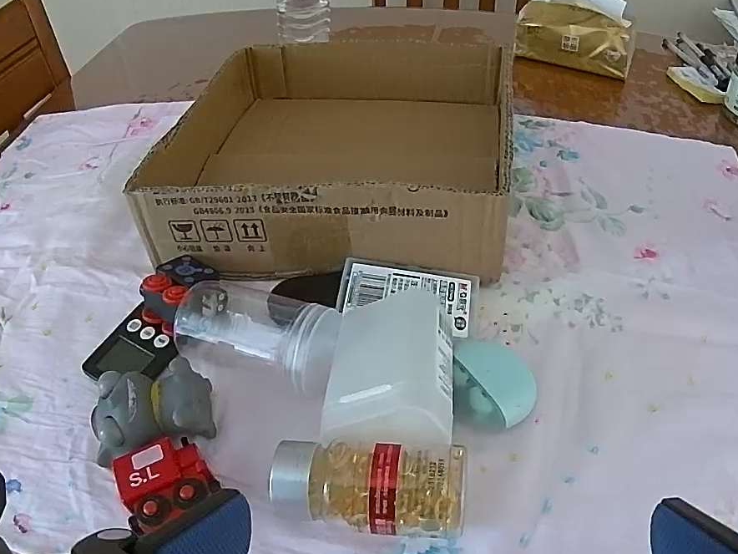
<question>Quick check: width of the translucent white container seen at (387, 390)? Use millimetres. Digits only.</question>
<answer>62</answer>
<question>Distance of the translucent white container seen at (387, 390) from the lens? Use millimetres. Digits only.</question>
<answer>301</answer>
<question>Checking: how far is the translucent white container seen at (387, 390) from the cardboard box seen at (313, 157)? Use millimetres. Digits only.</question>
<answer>272</answer>
